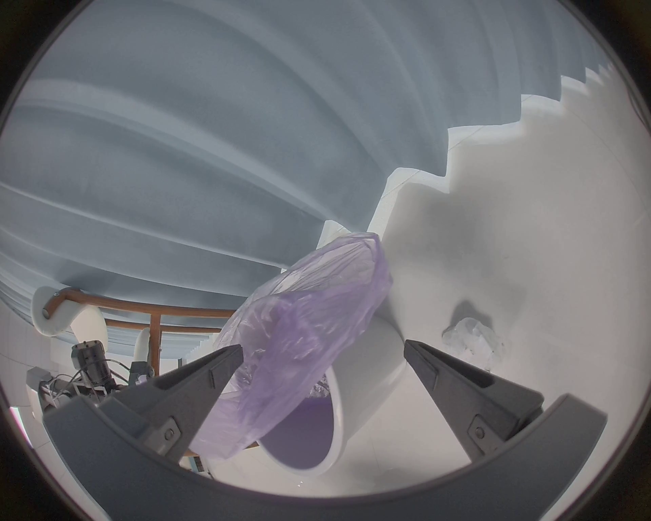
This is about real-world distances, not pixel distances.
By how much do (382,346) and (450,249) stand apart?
0.21m

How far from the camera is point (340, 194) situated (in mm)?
289

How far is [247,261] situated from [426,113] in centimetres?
51.6

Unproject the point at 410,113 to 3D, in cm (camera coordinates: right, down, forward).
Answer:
(12.1, -20.6, 18.2)

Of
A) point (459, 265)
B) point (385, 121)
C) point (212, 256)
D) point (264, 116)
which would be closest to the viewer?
point (264, 116)

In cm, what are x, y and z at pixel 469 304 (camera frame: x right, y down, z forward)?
(25.0, 7.3, 24.1)

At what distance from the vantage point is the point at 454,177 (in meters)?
0.29

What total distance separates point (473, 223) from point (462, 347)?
0.22 meters

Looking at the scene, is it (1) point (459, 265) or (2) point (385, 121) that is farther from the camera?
(1) point (459, 265)

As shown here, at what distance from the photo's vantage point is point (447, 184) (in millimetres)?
297

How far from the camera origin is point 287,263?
422 millimetres

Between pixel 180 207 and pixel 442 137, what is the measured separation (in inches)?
18.84

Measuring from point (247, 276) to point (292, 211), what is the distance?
24.1 cm

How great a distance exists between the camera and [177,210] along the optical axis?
9.38 inches

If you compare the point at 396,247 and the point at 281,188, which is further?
the point at 396,247

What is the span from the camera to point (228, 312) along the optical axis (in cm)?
50.3

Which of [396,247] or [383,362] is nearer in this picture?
[383,362]

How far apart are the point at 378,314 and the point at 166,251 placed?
1.690 feet

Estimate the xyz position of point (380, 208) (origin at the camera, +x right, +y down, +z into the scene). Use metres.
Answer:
(0.136, -0.127, 0.399)

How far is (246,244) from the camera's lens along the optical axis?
0.34m

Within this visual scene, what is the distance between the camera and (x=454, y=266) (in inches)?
10.67

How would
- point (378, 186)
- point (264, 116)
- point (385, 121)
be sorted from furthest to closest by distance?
point (378, 186)
point (385, 121)
point (264, 116)

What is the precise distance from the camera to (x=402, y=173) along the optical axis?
0.35m
